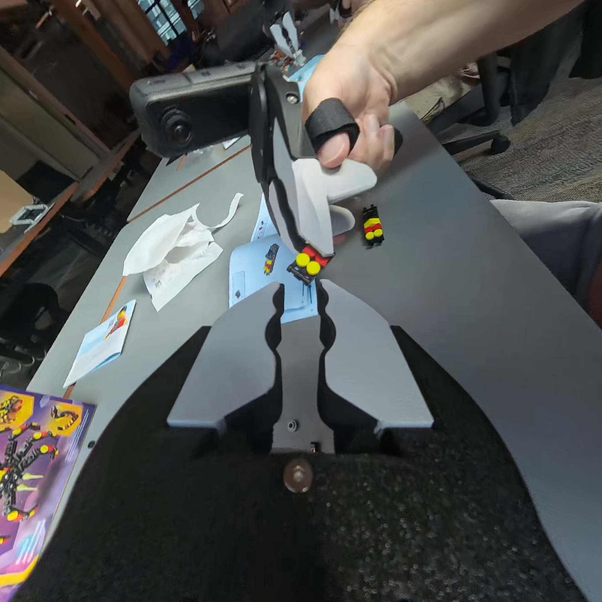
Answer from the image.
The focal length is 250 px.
* **range to the point at [23, 102] (m):** 3.80
* **nearer the camera, the point at [91, 108] or the point at [76, 20]:** point at [76, 20]
* **estimated 3D distance, the point at [67, 150] to the point at [370, 148] (m):** 6.10
* **the point at [67, 150]/the point at [110, 206] closer to camera:** point at [110, 206]
* **distance from camera to the point at [370, 148] (m):** 0.19
